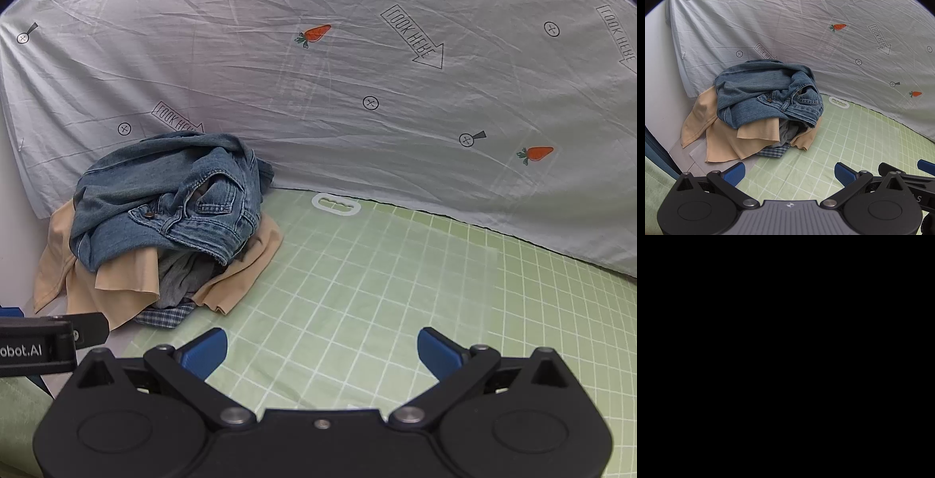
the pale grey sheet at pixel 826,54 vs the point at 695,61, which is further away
the pale grey sheet at pixel 826,54
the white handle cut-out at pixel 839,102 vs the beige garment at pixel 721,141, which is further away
the white handle cut-out
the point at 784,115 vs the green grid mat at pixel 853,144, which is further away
the green grid mat at pixel 853,144
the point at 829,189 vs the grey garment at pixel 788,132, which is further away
the grey garment at pixel 788,132
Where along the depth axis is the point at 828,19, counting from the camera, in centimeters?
39.8 cm
